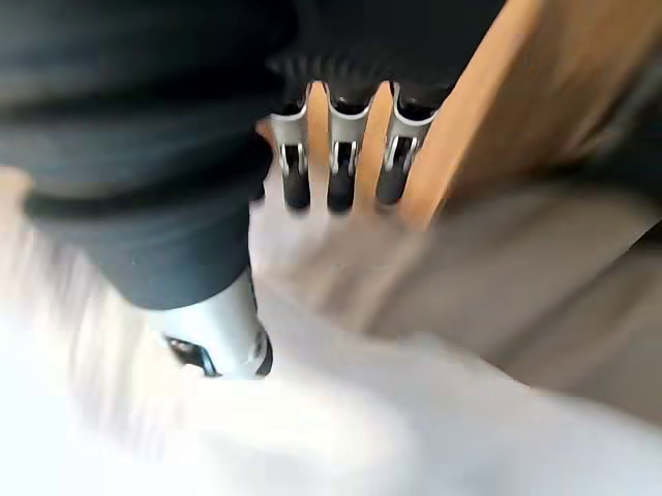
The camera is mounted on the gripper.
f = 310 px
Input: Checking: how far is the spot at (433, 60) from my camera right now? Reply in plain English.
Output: 6.3 cm or so.
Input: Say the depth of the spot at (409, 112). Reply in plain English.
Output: The spot at (409, 112) sits about 11.5 cm away.
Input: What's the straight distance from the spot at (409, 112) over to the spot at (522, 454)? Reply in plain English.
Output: Somewhere around 21.1 cm.
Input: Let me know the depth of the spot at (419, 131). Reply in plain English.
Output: Estimated at 12.3 cm.
